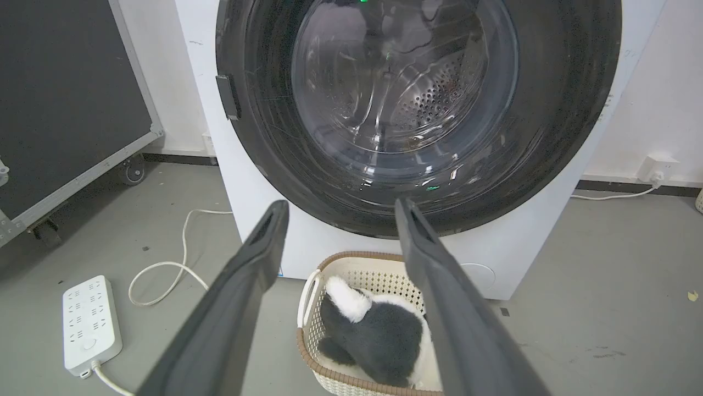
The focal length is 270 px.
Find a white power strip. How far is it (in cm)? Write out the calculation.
Pixel: (90, 319)
Endpoints: (62, 332), (117, 321)
Apparent size = √((117 - 62)² + (332 - 321)²) = 56 px
Physical size ≈ 11.6 cm
Depth = focal length × physical size / apparent size = 270 × 11.6 / 56 = 55.9 cm
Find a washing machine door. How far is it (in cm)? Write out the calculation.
Pixel: (560, 110)
Endpoints: (230, 119), (597, 119)
Apparent size = 597 - 230 = 367 px
Physical size ≈ 48.0 cm
Depth = focal length × physical size / apparent size = 270 × 48.0 / 367 = 35.3 cm
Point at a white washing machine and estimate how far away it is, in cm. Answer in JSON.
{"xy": [516, 238], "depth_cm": 48.8}
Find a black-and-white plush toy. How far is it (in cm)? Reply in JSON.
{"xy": [379, 336], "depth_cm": 44.9}
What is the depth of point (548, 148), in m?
0.344
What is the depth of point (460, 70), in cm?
37.5
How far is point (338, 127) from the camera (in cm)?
44.2
